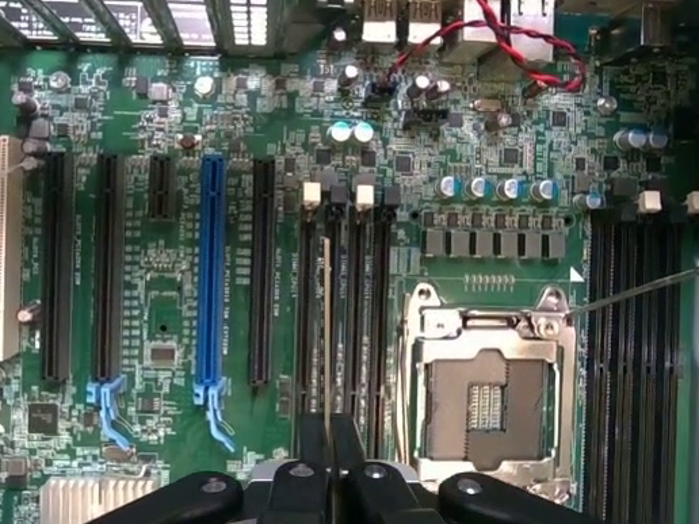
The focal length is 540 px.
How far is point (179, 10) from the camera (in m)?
0.18
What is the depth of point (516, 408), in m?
0.22
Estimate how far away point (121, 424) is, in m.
0.22
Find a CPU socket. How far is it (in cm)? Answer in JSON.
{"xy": [492, 371], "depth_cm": 22.3}
